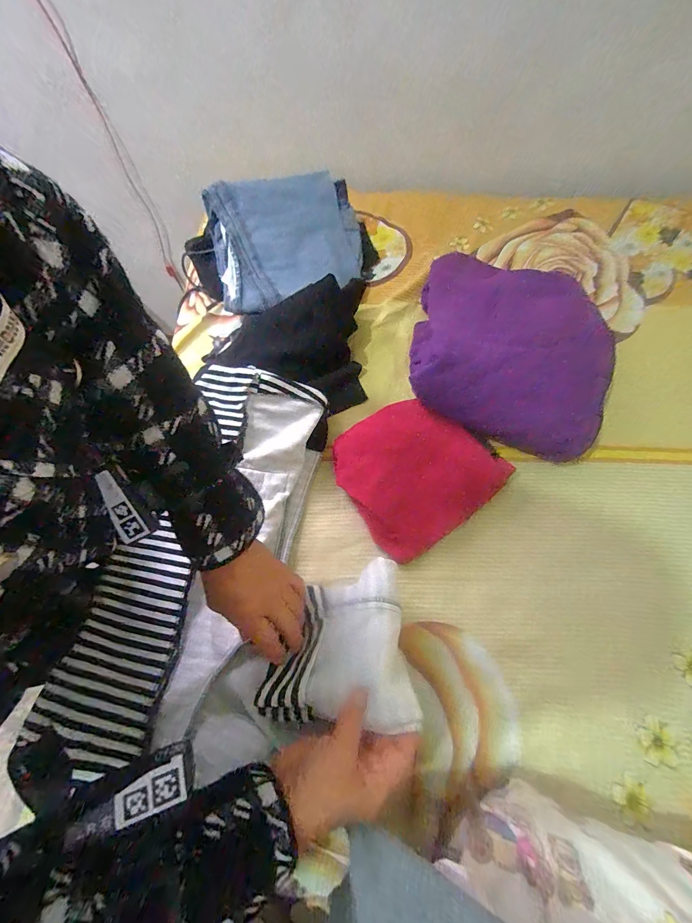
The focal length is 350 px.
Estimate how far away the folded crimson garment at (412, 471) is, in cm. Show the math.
Edges: (387, 556), (509, 462)
True size ~ 20.9 cm
Apparent size = sqrt((509 - 387)**2 + (556 - 462)**2) = 154 px
Depth = focal length * true size / apparent size = 350 * 20.9 / 154 = 47.5 cm
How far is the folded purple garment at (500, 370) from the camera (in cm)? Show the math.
Edges: (411, 337), (611, 379)
True size ~ 31.5 cm
Apparent size = sqrt((611 - 411)**2 + (379 - 337)**2) = 204 px
Depth = focal length * true size / apparent size = 350 * 31.5 / 204 = 54.0 cm
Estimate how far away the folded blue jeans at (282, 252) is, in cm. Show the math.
Edges: (215, 255), (360, 225)
True size ~ 24.4 cm
Apparent size = sqrt((360 - 215)**2 + (255 - 225)**2) = 148 px
Depth = focal length * true size / apparent size = 350 * 24.4 / 148 = 57.7 cm
